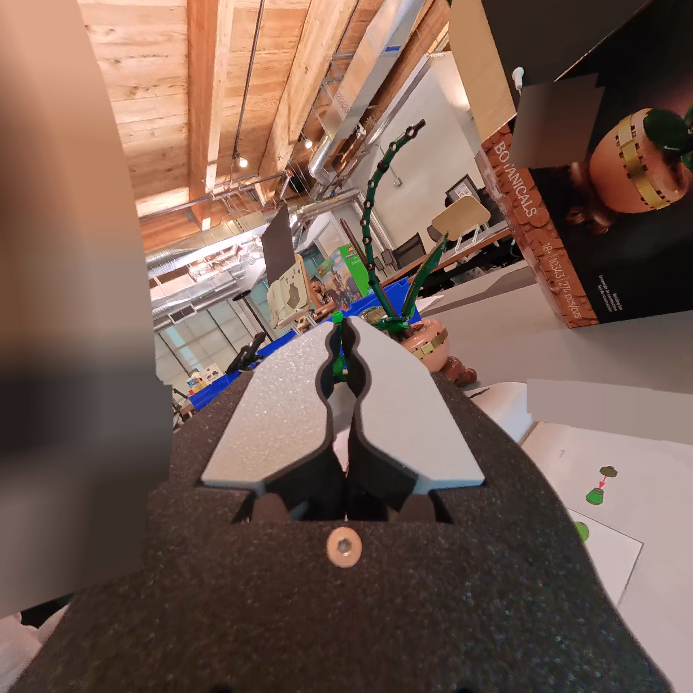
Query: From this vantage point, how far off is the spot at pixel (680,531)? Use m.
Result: 0.109 meters
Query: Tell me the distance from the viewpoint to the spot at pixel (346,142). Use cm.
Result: 488.7 centimeters
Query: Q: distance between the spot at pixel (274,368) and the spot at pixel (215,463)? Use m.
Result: 0.035 meters
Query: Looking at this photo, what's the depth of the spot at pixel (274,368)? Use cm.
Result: 9.5 centimeters
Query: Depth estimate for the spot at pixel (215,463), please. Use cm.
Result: 6.7 centimeters
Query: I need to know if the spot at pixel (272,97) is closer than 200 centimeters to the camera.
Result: No
